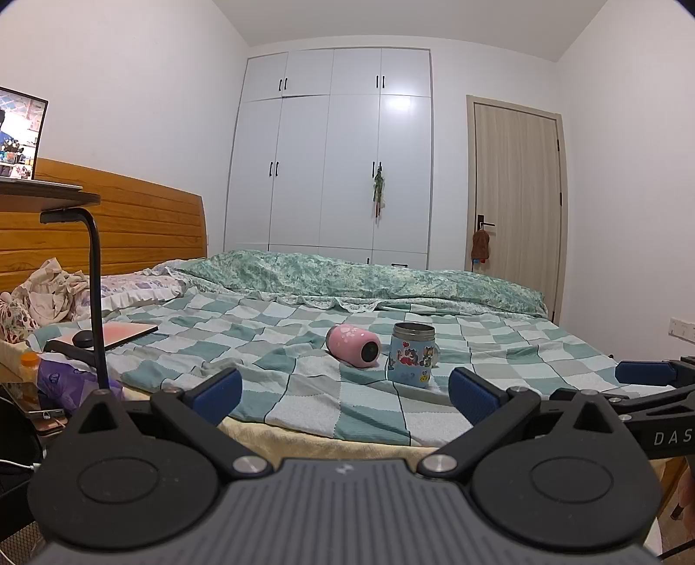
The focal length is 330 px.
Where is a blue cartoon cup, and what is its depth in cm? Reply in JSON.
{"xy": [413, 350], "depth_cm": 55.5}
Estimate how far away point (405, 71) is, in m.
2.300
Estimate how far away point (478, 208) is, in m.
2.359
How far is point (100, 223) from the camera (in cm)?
121.2
